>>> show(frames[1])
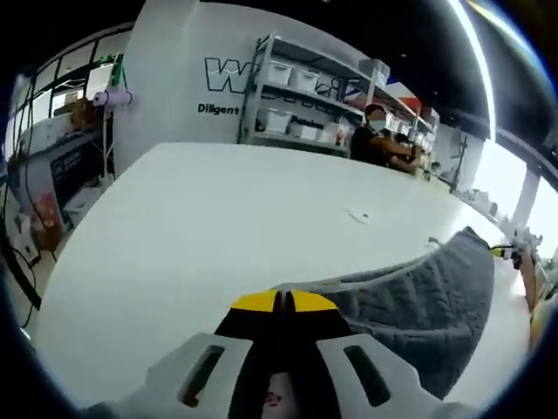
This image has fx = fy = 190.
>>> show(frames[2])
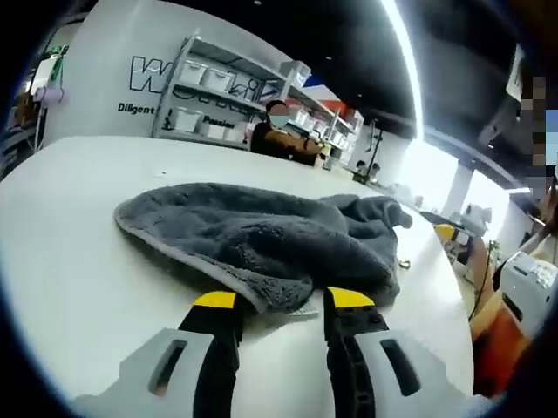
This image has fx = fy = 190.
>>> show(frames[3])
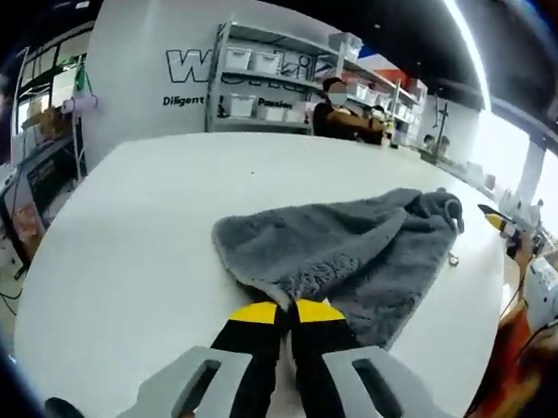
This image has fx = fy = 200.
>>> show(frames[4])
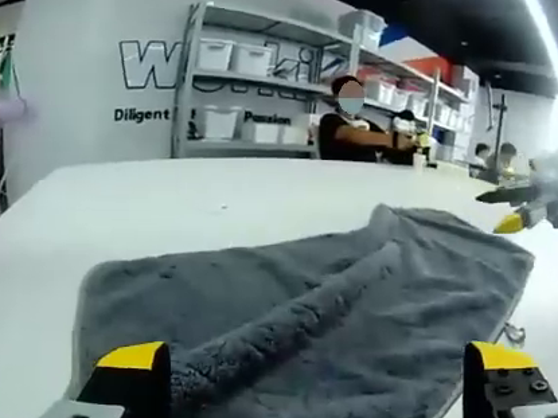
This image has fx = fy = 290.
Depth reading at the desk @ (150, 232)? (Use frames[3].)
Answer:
242 millimeters
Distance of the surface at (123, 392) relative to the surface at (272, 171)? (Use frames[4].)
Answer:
864 millimeters
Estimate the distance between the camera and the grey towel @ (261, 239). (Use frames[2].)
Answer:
147 millimeters
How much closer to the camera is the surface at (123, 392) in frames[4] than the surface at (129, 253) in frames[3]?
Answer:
129 millimeters
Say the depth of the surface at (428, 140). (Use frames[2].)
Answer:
4018 millimeters
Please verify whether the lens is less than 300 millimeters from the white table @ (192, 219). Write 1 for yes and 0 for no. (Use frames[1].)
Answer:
1
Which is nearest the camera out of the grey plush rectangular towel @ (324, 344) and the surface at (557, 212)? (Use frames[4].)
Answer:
the grey plush rectangular towel @ (324, 344)
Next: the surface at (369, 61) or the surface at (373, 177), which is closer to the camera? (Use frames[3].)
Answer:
the surface at (373, 177)
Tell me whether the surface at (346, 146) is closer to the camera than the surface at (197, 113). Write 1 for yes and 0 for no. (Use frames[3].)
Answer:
1
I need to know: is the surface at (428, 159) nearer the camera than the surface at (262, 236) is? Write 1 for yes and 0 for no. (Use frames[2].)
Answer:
0
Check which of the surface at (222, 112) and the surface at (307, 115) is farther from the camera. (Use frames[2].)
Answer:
the surface at (307, 115)
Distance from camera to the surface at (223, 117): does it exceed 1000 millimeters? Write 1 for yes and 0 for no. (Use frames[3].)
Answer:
1
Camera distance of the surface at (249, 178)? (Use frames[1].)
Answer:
385 millimeters
